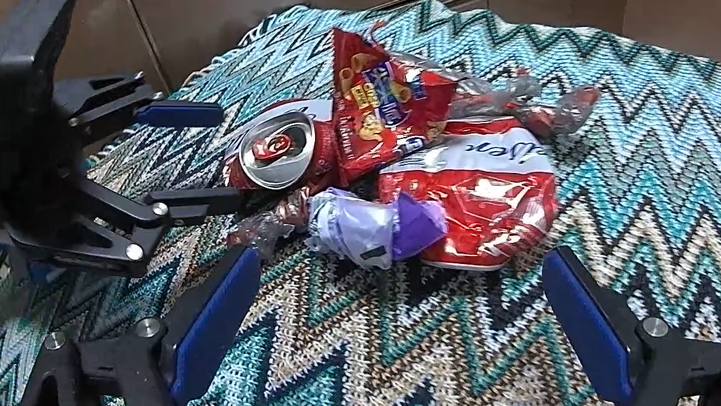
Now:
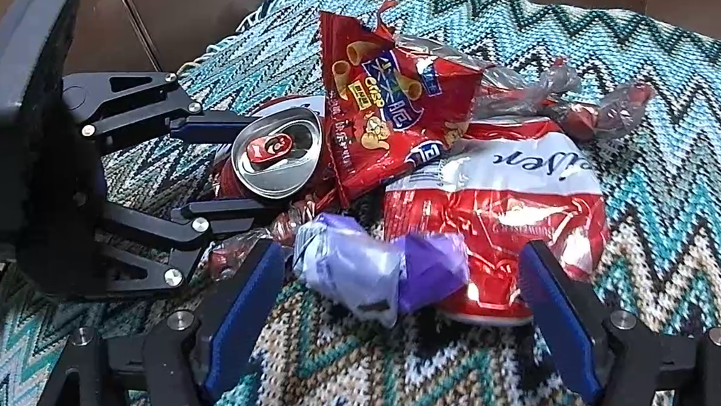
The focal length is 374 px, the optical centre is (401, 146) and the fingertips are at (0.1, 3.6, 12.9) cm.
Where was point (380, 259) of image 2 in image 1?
[379, 215]
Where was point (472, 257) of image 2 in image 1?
[449, 220]
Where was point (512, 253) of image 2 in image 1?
[482, 219]
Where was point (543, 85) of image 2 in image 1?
[507, 91]
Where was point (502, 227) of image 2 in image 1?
[473, 197]
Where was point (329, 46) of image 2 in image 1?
[339, 55]
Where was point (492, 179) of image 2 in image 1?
[465, 162]
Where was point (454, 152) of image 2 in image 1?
[434, 143]
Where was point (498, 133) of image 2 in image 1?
[471, 129]
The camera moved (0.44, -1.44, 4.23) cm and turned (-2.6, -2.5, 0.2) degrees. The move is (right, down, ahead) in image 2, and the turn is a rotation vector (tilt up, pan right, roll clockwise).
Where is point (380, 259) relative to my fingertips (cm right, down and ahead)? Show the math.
In image 1: (379, 215)
Lens distortion: small
Without the rotation = (379, 215) rotated by (2.6, 2.5, -0.2) degrees = (396, 198)
Shift in y = 198 − 259 = -61 px
Pixels from centre = 198 − 146 = 52 px
Depth = (focal length × move down − pixels from centre × move ahead) ÷ shift = (374 × (-1.44) − 52 × 4.23) ÷ (-61) = (-538.56 − 219.96) ÷ (-61) = -758.52 ÷ (-61) = 12.4 cm
Right of the camera ≈ -0.7 cm
Down from the camera ≈ 3.9 cm
Offset = (right, down, depth) − fingertips = (-0.7, 3.9, 12.4) − (0.1, 3.6, 12.9) = (-0.8, 0.3, -0.5) cm
Between the fingers? yes
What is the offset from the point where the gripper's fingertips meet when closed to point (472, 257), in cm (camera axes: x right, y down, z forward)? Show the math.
In image 1: (449, 220)
Lens distortion: small
Without the rotation = (449, 220) rotated by (2.6, 2.5, -0.2) degrees = (465, 203)
Shift in y = 203 − 257 = -54 px
Pixels from centre = 203 − 146 = 57 px
Depth = (focal length × move down − pixels from centre × move ahead) ÷ shift = (374 × (-1.44) − 57 × 4.23) ÷ (-54) = (-538.56 − 241.11) ÷ (-54) = -779.67 ÷ (-54) = 14.4 cm
Right of the camera = (x − centre x) × depth ÷ focal length = (472 − 401) × 14.4 ÷ 374 = 2.7 cm
Down from the camera = (y − centre y) × depth ÷ focal length = (257 − 146) × 14.4 ÷ 374 = 4.3 cm
Offset = (right, down, depth) − fingertips = (2.7, 4.3, 14.4) − (0.1, 3.6, 12.9) = (2.6, 0.7, 1.5) cm
Between the fingers? maybe
